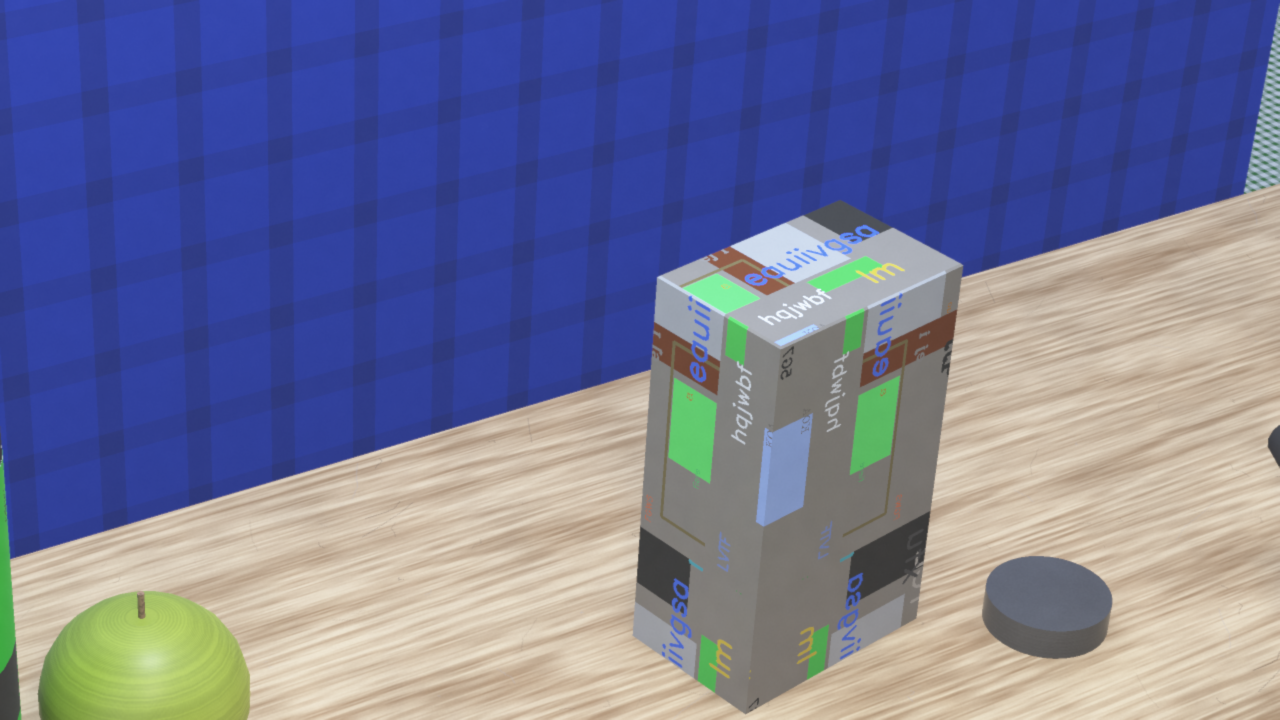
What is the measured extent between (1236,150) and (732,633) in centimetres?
89.9

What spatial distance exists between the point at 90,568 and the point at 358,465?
0.128 meters

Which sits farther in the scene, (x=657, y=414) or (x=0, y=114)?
(x=0, y=114)

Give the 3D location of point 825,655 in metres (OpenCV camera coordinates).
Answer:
(0.071, 0.114, 1.107)

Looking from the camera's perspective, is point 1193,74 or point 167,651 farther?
point 1193,74

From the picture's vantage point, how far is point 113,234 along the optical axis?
141.5cm

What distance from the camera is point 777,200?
165.8 cm

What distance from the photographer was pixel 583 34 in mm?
1520

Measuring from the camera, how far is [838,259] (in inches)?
41.54

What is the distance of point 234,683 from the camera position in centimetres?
100.8

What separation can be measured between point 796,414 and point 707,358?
0.125ft

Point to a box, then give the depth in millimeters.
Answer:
(791,450), 1032 millimeters

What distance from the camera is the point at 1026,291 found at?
4.498ft

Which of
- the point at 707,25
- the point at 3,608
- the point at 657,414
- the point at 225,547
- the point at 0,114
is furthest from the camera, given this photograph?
the point at 707,25

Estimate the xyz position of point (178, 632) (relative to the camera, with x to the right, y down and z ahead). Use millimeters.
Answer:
(-160, 95, 1001)

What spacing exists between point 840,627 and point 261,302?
0.486 meters

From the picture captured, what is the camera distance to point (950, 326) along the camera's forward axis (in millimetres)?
1070

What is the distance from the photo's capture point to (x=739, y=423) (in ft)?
3.382
